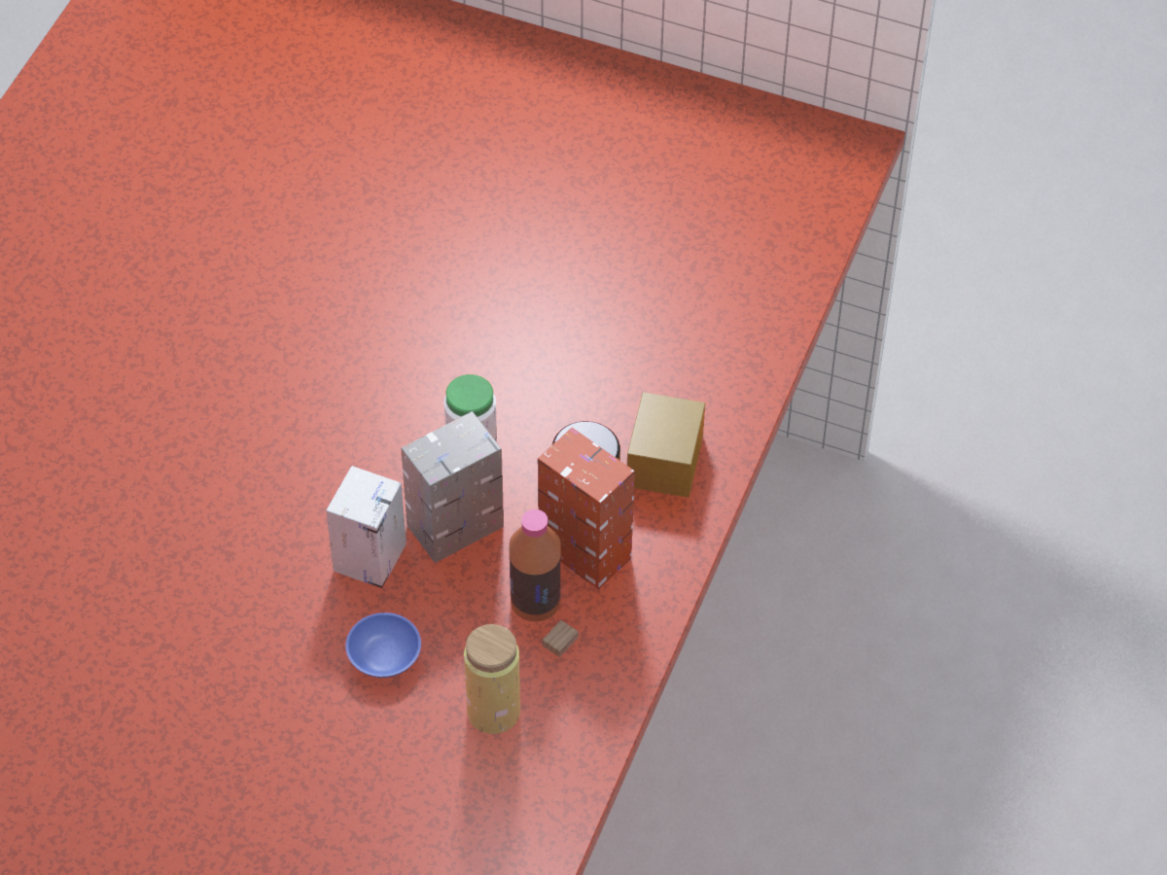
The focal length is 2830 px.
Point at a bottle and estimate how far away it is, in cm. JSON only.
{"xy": [535, 568], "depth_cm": 326.7}
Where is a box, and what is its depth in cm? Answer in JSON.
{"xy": [453, 486], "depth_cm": 330.7}
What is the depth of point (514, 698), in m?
3.224
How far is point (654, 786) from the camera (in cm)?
409.1
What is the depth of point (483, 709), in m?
3.219
